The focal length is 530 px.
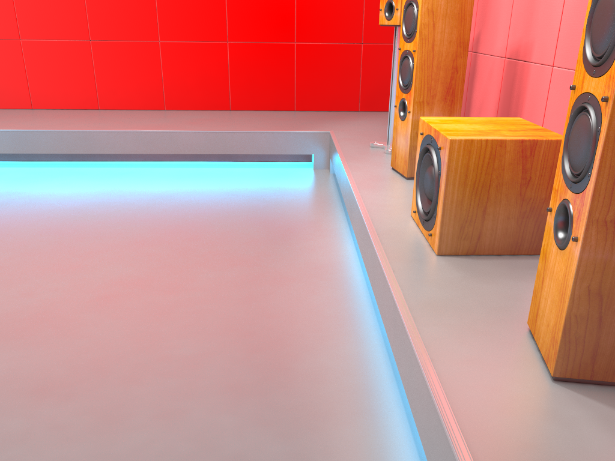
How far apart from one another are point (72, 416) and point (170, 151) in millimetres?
2330

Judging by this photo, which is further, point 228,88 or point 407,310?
point 228,88

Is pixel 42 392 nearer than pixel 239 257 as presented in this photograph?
Yes

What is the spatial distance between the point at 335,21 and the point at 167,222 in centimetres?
221

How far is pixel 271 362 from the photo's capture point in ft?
5.00

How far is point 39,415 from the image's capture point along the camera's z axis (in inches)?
51.6

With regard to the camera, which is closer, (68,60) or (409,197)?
(409,197)

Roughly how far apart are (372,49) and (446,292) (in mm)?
3000

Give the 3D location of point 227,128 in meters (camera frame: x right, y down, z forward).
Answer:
(-0.51, -0.66, 3.45)

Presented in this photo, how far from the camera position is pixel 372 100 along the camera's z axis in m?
4.13

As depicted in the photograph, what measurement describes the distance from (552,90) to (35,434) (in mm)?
2122

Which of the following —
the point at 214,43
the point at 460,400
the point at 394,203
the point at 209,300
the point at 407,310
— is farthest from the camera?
the point at 214,43

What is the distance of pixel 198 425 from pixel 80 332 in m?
0.60

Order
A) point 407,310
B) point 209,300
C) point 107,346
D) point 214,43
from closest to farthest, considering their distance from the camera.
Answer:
point 407,310 → point 107,346 → point 209,300 → point 214,43

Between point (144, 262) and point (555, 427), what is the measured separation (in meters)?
1.63

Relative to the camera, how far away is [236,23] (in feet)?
12.8

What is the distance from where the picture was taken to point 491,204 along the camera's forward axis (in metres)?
1.56

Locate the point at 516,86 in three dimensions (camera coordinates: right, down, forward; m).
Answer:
(0.97, -0.67, 2.47)

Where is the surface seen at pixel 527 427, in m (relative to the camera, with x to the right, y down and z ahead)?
(0.39, 0.35, 0.94)

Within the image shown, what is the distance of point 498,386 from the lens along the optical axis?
1.04 m

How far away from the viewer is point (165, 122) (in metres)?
3.61

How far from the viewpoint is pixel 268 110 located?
413 cm

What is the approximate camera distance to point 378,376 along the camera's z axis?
1.47 meters
